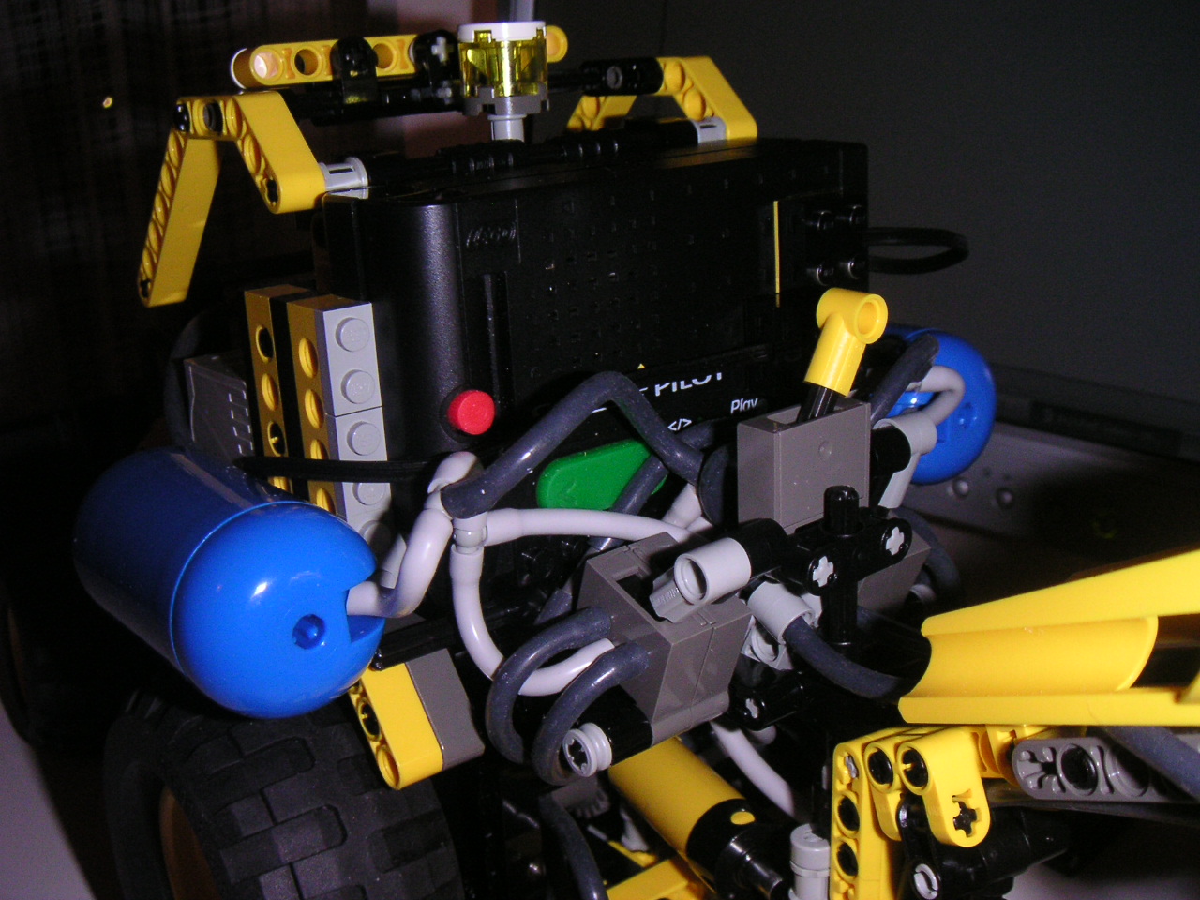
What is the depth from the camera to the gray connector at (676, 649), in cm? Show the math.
Opposite edges: (627, 544), (721, 713)
True span across the line of sight ≈ 3.1 cm
Apparent span = √((721 − 627)² + (713 − 544)²) = 193 px
Focal length ≈ 1320 px
Depth = focal length × true span / apparent span = 1320 × 3.1 / 193 = 21.2 cm
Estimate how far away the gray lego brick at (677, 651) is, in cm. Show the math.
Opposite edges: (627, 544), (721, 713)
True span across the line of sight ≈ 3.1 cm
Apparent span = √((721 − 627)² + (713 − 544)²) = 193 px
Depth = focal length × true span / apparent span = 1320 × 3.1 / 193 = 21.2 cm
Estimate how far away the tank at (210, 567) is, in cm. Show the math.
Opposite edges: (107, 472), (355, 681)
True span across the line of sight ≈ 5.1 cm
Apparent span = √((355 − 107)² + (681 − 472)²) = 324 px
Depth = focal length × true span / apparent span = 1320 × 5.1 / 324 = 20.8 cm
